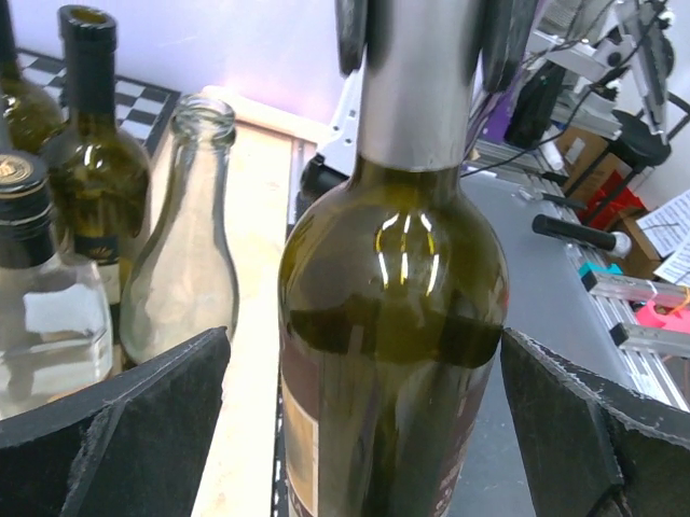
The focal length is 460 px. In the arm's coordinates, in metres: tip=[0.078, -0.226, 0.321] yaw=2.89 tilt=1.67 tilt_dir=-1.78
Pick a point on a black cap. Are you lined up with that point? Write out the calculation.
Black cap: at (8, 207)
Going straight down, the gripper lands at: (363, 338)
Offset right in the picture ≈ -0.141 m
Offset up in the picture ≈ 0.059 m
Picture right, in the arm's axes = (cos(yaw), sin(yaw)) = (cos(2.89), sin(2.89)) = (-0.969, 0.249)
Picture up, in the arm's axes = (-sin(yaw), cos(yaw)) = (-0.249, -0.969)
Move = offset right × picture right + offset up × picture up = -0.141 × (-0.969, 0.249) + 0.059 × (-0.249, -0.969) = (0.122, -0.092) m
Target = tip + move = (0.078, -0.226) + (0.122, -0.092) = (0.200, -0.318) m
Distance to move = √(0.122² + (-0.092)²) = 0.153 m
Lined up (within 0.02 m)? 0.153 ≥ 0.02, so no
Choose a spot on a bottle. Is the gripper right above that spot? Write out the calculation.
Bottle: at (394, 323)
Going straight down, the gripper lands at: (363, 338)
Offset right in the picture ≈ -0.001 m
Offset up in the picture ≈ -0.020 m (measured in the arm's xy plane; from this camera angle, the point appears above the landing spot)
Picture right, in the arm's axes = (cos(yaw), sin(yaw)) = (cos(2.89), sin(2.89)) = (-0.969, 0.249)
Picture up, in the arm's axes = (-sin(yaw), cos(yaw)) = (-0.249, -0.969)
Move = offset right × picture right + offset up × picture up = -0.001 × (-0.969, 0.249) + (-0.020) × (-0.249, -0.969) = (0.006, 0.019) m
Target = tip + move = (0.078, -0.226) + (0.006, 0.019) = (0.084, -0.207) m
Distance to move = √(0.006² + 0.019²) = 0.01992 m
Lined up (within 0.02 m)? 0.01992 < 0.02, so yes
